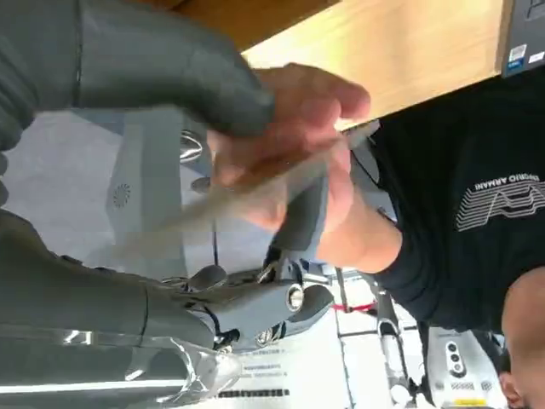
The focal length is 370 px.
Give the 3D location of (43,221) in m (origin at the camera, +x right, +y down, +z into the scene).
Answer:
(-1.730, 0.131, 2.680)

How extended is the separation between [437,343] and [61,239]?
2.89 meters

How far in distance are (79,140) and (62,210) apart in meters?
0.94

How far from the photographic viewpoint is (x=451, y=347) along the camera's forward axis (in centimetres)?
162.2

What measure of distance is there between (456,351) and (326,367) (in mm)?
3705

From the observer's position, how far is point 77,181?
2225 mm

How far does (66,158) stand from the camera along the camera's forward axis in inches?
78.44

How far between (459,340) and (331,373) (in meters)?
3.71

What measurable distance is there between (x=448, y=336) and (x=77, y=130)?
6.562 feet

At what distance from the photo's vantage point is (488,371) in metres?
1.52

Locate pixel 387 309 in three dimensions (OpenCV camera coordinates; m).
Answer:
(0.575, 0.527, 1.865)

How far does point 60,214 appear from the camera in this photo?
2.61 m

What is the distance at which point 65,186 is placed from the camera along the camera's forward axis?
2256 mm

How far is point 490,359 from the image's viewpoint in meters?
1.53

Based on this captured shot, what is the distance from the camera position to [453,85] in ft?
1.77

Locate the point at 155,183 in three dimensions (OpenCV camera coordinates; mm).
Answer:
(-444, -79, 1375)

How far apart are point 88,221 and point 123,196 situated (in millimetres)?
1745

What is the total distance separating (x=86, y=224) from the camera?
2859 millimetres

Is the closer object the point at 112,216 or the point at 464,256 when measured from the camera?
the point at 464,256
